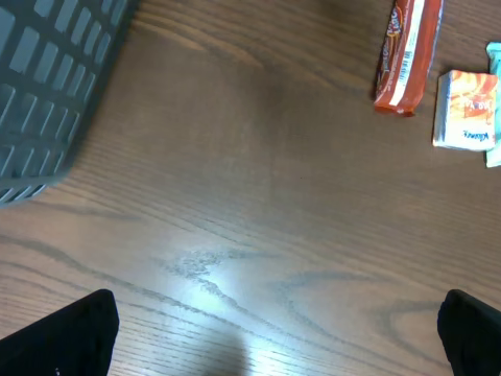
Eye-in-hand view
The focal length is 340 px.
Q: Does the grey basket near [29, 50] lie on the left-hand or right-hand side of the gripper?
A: The grey basket near [29, 50] is positioned to the gripper's left.
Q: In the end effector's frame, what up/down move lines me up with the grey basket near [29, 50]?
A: The TCP, moving up or down in the end effector's frame to center on the grey basket near [29, 50], needs to go 2.3 in up.
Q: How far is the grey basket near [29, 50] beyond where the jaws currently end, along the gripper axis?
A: Along the gripper's pointing direction, the grey basket near [29, 50] lies ahead of the fingertips by 5.8 in.
